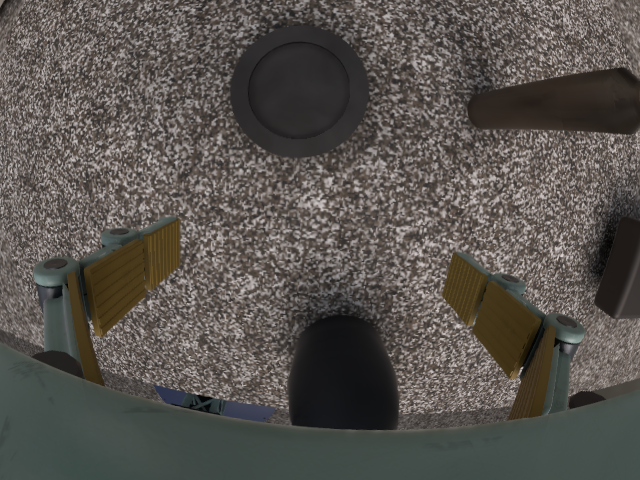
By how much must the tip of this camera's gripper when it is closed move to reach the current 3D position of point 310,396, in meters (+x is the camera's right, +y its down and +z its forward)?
(-0.005, 0.108, 0.026)

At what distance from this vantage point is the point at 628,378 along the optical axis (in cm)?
39.5

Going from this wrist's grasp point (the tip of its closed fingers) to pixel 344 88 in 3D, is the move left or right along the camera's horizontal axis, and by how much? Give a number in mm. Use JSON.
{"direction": "right", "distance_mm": 22}

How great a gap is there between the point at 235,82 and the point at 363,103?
0.337 ft

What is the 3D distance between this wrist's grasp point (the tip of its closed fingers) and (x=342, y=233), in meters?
0.10

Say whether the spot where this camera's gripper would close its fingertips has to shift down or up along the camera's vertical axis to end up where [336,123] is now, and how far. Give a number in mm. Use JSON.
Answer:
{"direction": "up", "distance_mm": 102}

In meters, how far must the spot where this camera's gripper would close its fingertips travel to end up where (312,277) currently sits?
0.11

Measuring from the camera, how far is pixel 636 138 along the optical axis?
261 millimetres

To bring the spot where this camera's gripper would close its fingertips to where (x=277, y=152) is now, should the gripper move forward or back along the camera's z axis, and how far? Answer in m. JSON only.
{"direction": "forward", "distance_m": 0.046}

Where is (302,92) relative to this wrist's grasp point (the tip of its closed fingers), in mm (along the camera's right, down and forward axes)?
(-11, -127, 34)

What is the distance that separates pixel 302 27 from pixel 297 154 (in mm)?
105

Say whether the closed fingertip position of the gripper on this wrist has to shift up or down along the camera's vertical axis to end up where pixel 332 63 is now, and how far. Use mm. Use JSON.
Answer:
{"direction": "up", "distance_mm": 151}

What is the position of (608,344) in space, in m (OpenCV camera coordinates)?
(0.475, 0.172, 0.358)

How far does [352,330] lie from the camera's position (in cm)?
29.1

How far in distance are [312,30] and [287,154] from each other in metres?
0.10

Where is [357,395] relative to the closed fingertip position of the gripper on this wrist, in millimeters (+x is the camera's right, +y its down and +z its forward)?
(30, 103, 17)

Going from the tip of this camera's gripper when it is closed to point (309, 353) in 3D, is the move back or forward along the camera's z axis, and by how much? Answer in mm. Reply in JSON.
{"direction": "forward", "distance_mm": 69}

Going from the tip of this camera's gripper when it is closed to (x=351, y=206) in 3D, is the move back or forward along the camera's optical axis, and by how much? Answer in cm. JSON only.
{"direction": "forward", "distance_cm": 8.8}

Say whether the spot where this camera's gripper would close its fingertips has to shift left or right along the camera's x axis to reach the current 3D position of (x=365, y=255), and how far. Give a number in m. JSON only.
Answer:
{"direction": "right", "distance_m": 0.046}

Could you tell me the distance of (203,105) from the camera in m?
0.26
